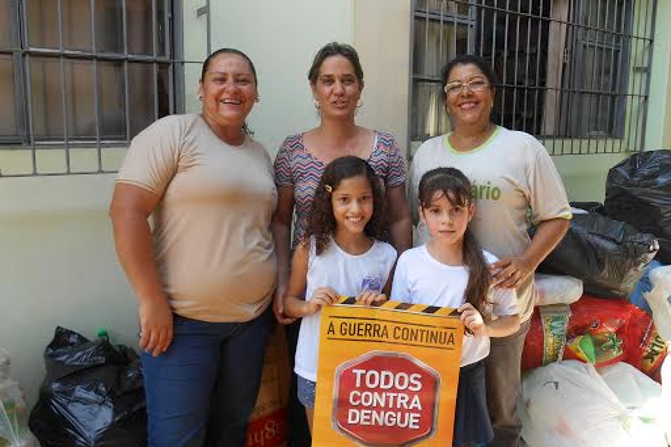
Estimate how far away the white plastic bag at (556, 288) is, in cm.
274.4
